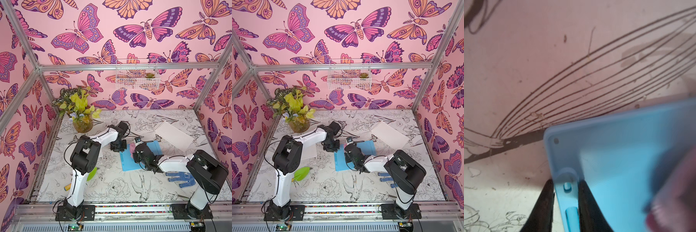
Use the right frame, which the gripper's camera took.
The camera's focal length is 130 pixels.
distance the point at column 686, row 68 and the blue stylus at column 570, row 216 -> ~116 mm
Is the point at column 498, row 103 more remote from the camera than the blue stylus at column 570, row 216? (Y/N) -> N
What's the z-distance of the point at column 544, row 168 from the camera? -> About 81 mm.
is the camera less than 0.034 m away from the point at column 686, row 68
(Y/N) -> N
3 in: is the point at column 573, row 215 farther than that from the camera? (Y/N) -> Y
